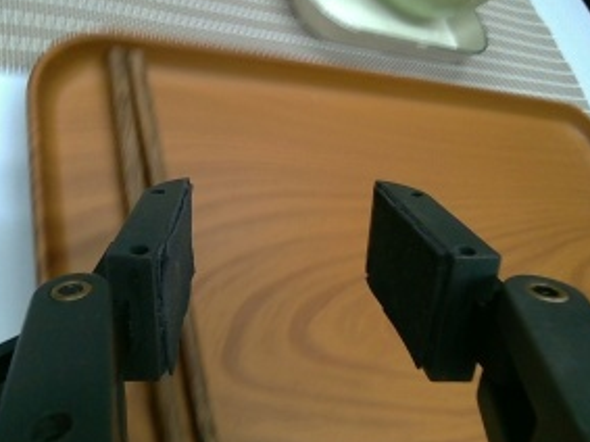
Camera-to-point at (182, 269) range?

Estimated at 95 millimeters.

how far is the point at (330, 1) from the point at (134, 311) in real life

Around 240 millimeters, point to point.

how far away is the point at (330, 1) from the camera in this shot

It's about 263 millimeters away.

Give me the depth of the point at (280, 357).

The point at (280, 357) sits about 152 millimeters away.

